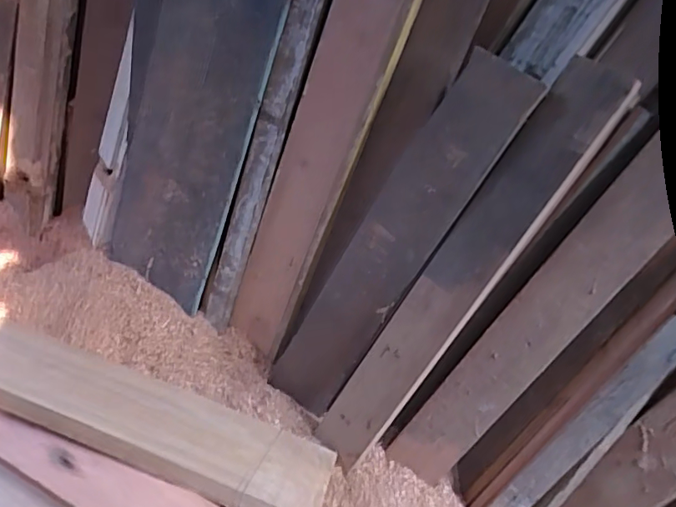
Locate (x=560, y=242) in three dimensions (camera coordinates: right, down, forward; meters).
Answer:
(0.349, -0.018, 0.819)

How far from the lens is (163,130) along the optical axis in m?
1.069

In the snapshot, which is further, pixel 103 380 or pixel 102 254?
pixel 102 254

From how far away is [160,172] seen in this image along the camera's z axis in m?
1.096

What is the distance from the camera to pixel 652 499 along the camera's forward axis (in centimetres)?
85.2

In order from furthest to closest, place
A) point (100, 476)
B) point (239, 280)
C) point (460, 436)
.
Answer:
1. point (239, 280)
2. point (460, 436)
3. point (100, 476)

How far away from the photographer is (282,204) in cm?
101.3

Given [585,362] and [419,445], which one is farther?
[419,445]

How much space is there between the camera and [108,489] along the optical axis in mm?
820

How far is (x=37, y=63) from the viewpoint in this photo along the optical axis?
119.2 centimetres

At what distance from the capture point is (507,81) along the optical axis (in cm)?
76.6

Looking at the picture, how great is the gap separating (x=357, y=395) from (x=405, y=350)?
142 millimetres

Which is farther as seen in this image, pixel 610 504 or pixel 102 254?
pixel 102 254

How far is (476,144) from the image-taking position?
2.598 feet

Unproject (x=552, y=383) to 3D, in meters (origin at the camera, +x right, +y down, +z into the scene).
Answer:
(0.353, 0.214, 0.861)

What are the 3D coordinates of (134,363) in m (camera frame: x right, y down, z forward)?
(-0.425, 0.231, 1.091)

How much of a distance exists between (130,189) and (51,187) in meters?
0.286

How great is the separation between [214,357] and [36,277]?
457 millimetres

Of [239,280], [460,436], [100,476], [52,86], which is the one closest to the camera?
[100,476]

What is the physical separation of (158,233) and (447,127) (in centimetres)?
67.9

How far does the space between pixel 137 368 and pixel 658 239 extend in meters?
0.970

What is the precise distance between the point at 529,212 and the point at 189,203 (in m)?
0.663

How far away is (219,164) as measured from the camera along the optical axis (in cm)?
101.1
